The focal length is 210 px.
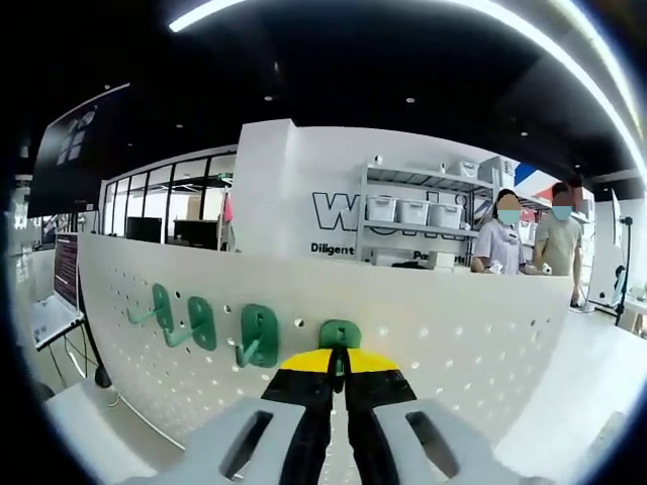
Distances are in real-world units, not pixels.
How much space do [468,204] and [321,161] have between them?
2.044m

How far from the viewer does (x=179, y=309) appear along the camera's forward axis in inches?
5.24

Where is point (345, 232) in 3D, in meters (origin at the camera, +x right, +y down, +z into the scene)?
(0.114, -0.189, 2.618)

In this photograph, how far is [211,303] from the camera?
129 millimetres

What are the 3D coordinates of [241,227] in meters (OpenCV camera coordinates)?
(-1.207, -0.262, 2.536)

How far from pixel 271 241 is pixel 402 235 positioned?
1.587m

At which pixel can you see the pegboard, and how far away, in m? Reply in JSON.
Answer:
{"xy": [455, 344], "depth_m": 0.117}

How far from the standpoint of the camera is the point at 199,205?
3.335 m

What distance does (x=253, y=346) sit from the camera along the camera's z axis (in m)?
0.119

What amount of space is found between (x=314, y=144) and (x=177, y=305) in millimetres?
2848

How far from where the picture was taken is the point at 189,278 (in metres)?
0.129

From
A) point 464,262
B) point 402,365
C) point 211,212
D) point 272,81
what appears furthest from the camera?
point 211,212

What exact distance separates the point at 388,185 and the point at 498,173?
55.97 inches

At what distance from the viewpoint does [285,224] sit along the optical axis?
268.1 centimetres

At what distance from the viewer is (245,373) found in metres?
0.132

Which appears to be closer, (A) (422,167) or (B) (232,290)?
(B) (232,290)

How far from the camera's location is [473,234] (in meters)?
1.961

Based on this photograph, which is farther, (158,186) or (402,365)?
(158,186)
